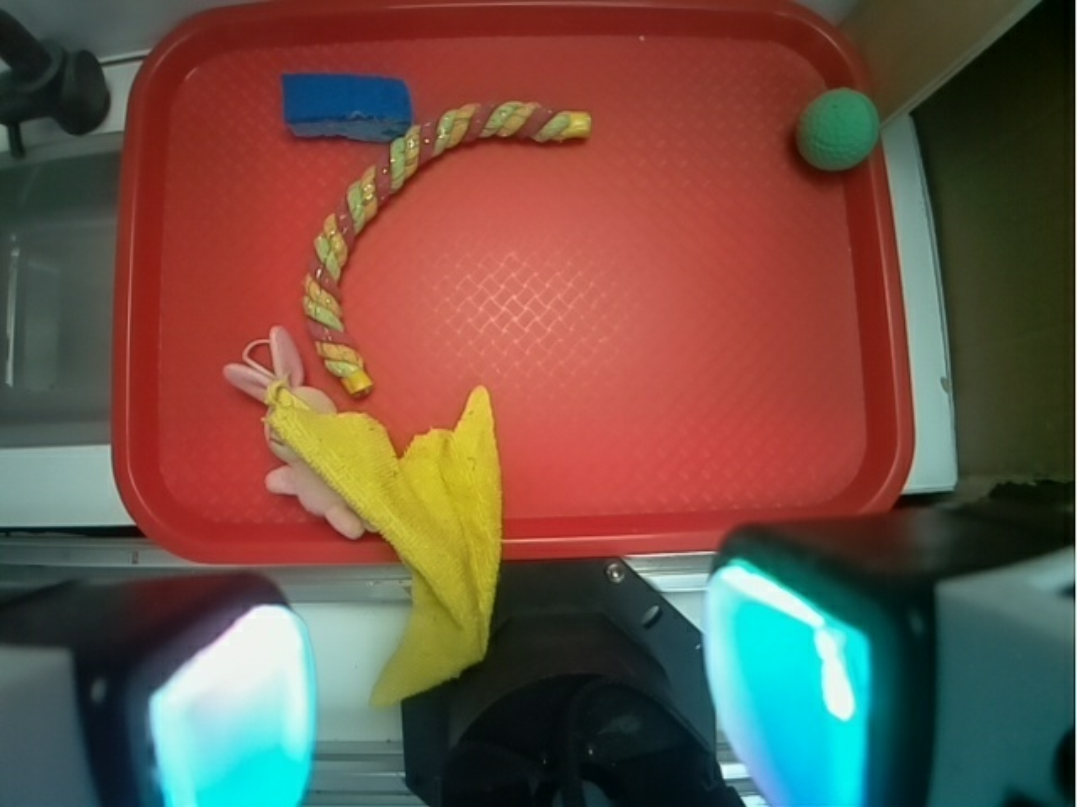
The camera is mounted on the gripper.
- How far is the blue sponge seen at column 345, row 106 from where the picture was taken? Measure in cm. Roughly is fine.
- 28 centimeters
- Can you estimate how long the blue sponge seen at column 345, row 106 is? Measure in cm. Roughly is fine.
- 7 centimeters
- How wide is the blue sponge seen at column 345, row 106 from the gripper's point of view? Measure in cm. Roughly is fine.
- 3 centimeters
